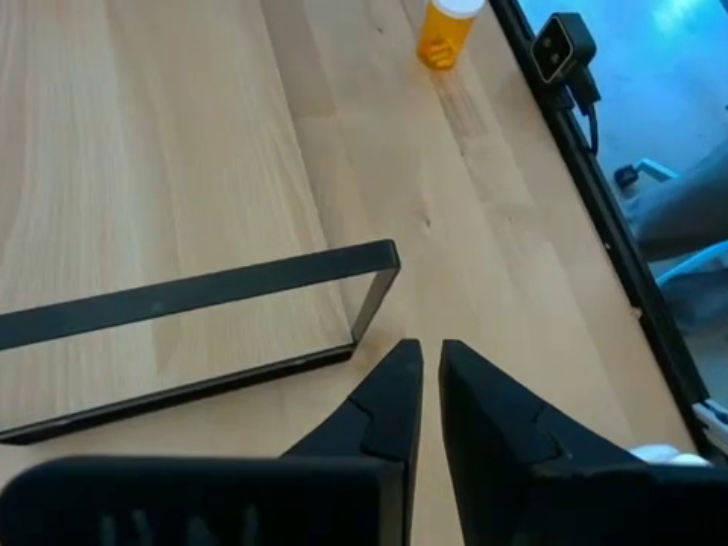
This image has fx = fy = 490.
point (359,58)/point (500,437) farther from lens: point (359,58)
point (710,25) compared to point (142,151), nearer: point (142,151)
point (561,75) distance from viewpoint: 43.1 centimeters
